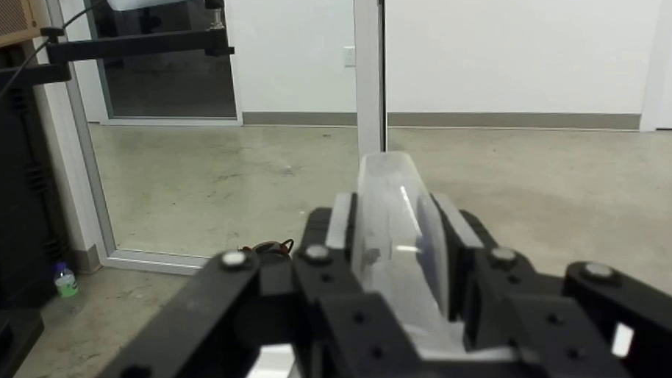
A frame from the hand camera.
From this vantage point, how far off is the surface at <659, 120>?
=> 3.25 metres
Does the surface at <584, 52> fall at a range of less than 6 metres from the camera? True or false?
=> True
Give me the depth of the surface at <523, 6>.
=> 3.12 metres
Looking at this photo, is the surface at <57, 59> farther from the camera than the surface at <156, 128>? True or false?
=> False
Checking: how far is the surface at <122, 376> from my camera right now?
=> 0.08 metres
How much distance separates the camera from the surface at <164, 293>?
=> 2.04 metres
